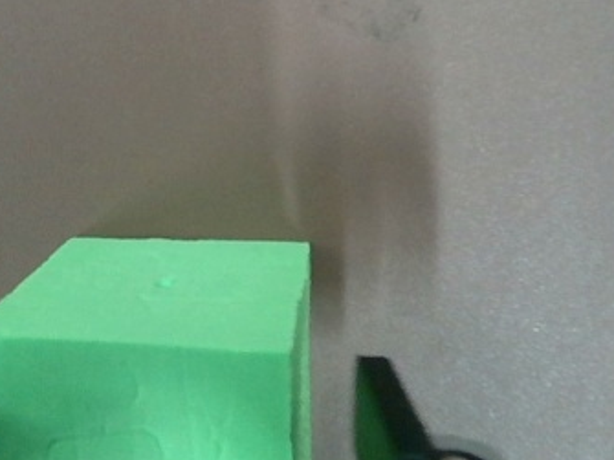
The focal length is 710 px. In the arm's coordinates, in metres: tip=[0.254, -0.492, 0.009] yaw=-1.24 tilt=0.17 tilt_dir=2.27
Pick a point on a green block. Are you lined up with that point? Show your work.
Green block: pixel (143, 420)
Where the gripper would land: (170, 404)
Error right in the picture ~ 0.007 m, after correcting for the viewing angle (in raw pixels, the point is left of the landing spot)
Error up in the picture ~ 0.022 m, after correcting for the viewing angle (in raw pixels, the point is below the landing spot)
Picture right, in the arm's axes = (cos(yaw), sin(yaw)) = (cos(-1.24), sin(-1.24)) = (0.325, -0.946)
Picture up, in the arm's axes = (-sin(yaw), cos(yaw)) = (0.946, 0.325)
Move = error right * picture right + error up * picture up = 0.007 * (0.325, -0.946) + 0.022 * (0.946, 0.325) = (0.023, 0.001) m
New position = tip + move = (0.254, -0.492) + (0.023, 0.001) = (0.277, -0.491) m
Distance to move = sqrt(0.023**2 + 0.001**2) = 0.023 m
Lined up (within 0.02 m)? 0.023 >= 0.02, so no
